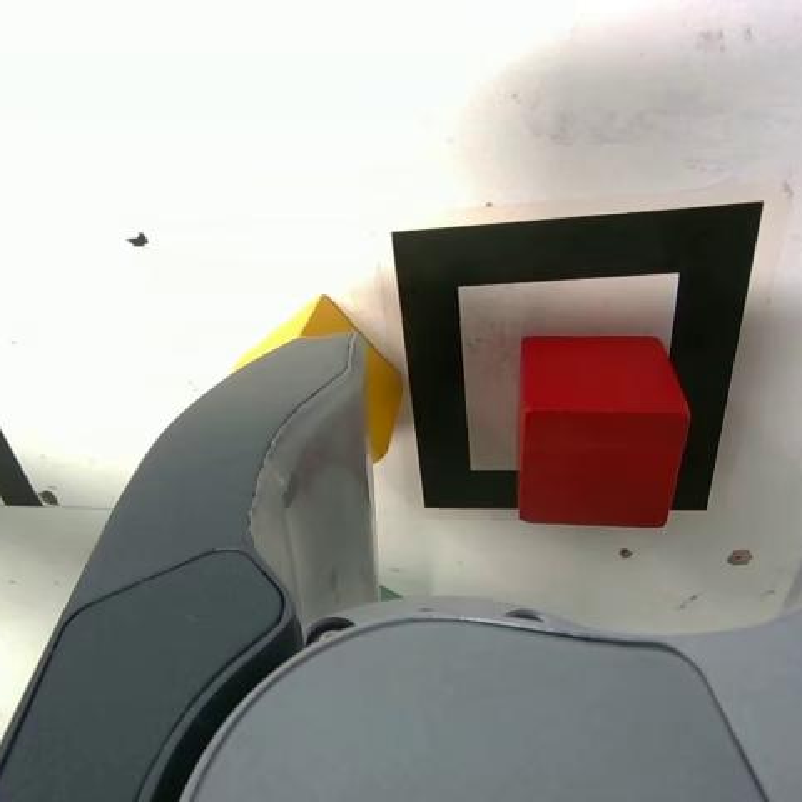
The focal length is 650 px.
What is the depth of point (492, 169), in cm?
17.6
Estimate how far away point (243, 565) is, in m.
0.073
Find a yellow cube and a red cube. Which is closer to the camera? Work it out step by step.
Yellow cube: at (319, 318), depth ~ 19.7 cm
Red cube: at (602, 401), depth ~ 16.8 cm
Depths: 16.8 < 19.7
Answer: red cube
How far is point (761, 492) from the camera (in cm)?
21.6
